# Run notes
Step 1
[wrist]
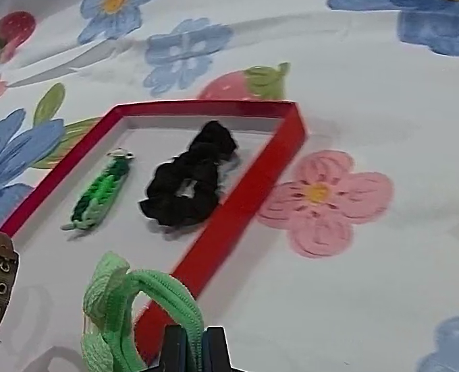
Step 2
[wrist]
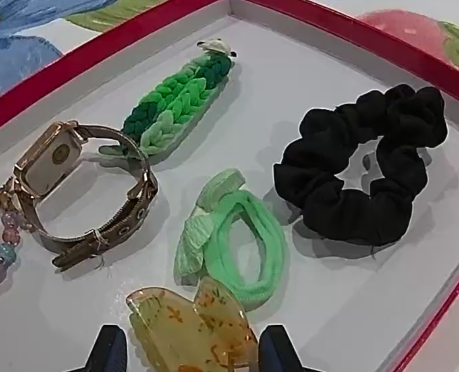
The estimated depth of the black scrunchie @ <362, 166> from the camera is 16.9 centimeters.
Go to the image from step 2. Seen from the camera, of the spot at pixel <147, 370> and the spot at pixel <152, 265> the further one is the spot at pixel <152, 265>.
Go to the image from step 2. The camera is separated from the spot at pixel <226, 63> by 21.3 centimeters.
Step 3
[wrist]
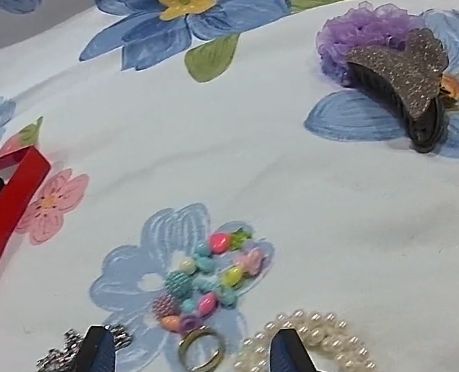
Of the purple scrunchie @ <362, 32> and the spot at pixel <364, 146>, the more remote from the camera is the purple scrunchie @ <362, 32>.
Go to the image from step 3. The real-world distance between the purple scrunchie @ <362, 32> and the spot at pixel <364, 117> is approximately 7.3 centimeters.
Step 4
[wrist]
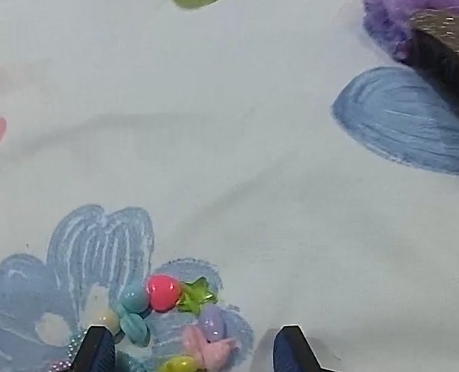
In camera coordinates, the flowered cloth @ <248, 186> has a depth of 15.0 centimeters.
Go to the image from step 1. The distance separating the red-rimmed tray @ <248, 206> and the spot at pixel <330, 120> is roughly 9.5 centimeters.
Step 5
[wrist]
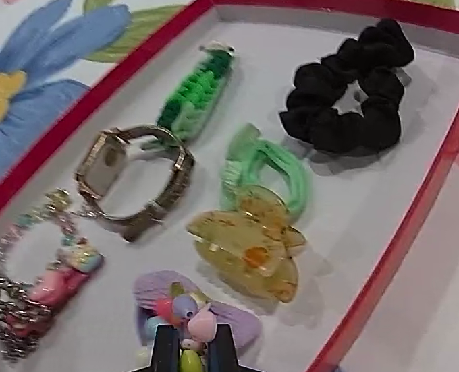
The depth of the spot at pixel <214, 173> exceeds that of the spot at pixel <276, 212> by 6.0 centimeters.
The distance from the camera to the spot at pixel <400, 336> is 12.8 centimeters.
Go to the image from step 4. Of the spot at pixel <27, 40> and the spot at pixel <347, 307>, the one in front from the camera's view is the spot at pixel <347, 307>.
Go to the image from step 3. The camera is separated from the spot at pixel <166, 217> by 25.7 centimeters.
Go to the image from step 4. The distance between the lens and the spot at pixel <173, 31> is 21.8 centimeters.
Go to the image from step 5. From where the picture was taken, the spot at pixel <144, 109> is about 25.7 centimeters away.
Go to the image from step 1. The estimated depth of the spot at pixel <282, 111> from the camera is 29.2 centimeters.
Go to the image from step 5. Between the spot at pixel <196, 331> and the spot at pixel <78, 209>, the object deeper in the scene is the spot at pixel <78, 209>.
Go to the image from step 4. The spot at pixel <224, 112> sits 17.5 centimeters from the camera.
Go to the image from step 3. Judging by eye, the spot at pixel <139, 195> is 28.1 centimeters from the camera.
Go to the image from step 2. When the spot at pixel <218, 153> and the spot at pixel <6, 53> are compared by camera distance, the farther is the spot at pixel <6, 53>.
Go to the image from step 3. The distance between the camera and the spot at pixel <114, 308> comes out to 22.5 centimeters.
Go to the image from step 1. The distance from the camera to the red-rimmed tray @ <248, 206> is 25.0 centimeters.
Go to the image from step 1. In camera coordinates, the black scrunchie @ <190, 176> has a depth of 29.5 centimeters.
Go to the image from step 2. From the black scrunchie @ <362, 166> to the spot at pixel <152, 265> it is 9.5 centimeters.
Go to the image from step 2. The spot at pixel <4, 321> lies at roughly 14.2 centimeters from the camera.
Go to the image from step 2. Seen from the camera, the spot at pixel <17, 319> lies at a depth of 14.2 centimeters.
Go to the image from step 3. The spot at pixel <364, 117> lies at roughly 24.9 centimeters from the camera.
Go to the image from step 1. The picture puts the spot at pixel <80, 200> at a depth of 33.3 centimeters.
